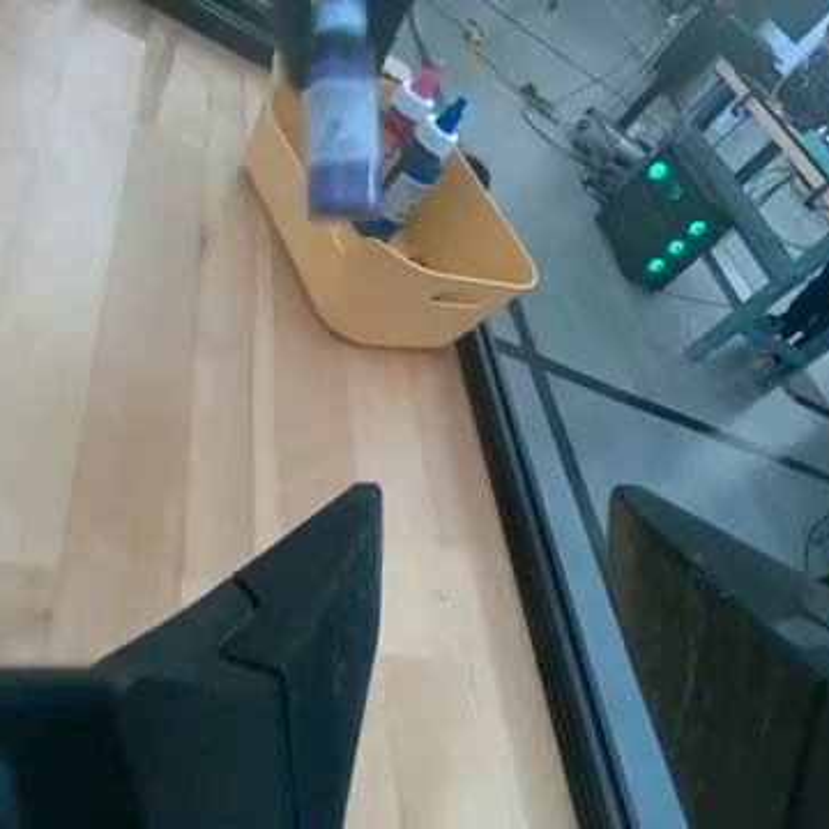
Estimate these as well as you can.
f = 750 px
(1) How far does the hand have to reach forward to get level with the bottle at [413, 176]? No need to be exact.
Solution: 43 cm.
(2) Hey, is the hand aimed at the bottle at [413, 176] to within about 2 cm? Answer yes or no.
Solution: No.
